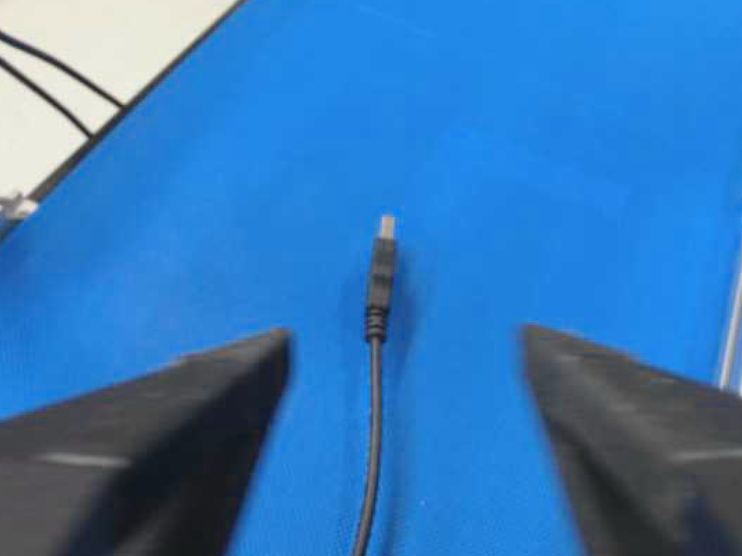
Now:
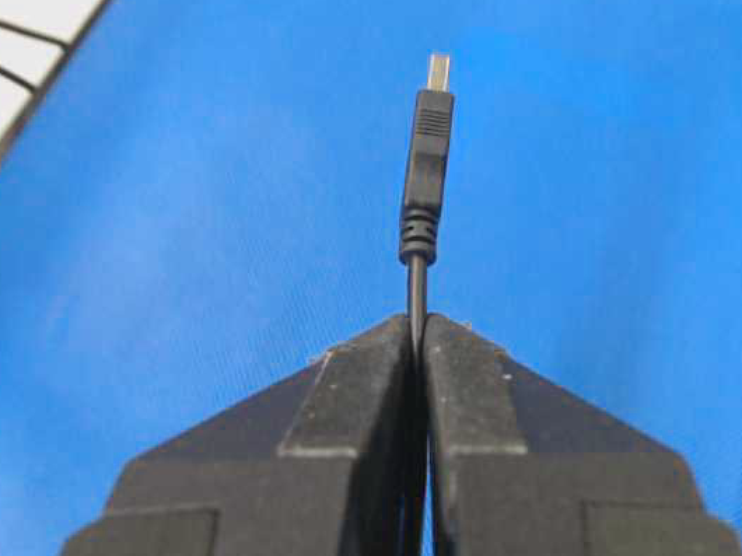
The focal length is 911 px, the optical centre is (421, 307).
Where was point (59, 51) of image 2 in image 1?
[115, 109]
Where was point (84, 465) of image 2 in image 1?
hidden
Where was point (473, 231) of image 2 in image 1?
[443, 271]
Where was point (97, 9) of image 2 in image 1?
[151, 82]
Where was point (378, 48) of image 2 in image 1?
[377, 131]
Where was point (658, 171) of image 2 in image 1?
[597, 241]
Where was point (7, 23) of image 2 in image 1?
[75, 86]
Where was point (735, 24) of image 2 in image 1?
[664, 142]
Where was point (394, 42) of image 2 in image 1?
[390, 128]
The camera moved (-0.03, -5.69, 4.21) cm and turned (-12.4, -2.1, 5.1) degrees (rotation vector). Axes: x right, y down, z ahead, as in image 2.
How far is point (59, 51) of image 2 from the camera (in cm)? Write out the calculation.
In image 1: (115, 109)
Lens distortion: small
Without the rotation = (115, 109) rotated by (12.4, 2.1, -5.1) degrees = (105, -78)
Disparity in y = -78 - 51 = -129 px
Pixels from centre = -78 - 307 = -385 px
Depth = (focal length * move down - pixels from centre * move ahead) / disparity = (911 * (-5.69) - (-385) * 4.21) / (-129) = (-5183.59 - (-1620.85)) / (-129) = -3562.74 / (-129) = 27.6 cm
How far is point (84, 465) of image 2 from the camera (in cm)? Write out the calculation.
In image 1: hidden, so can't triangulate
Depth: about 22.1 cm
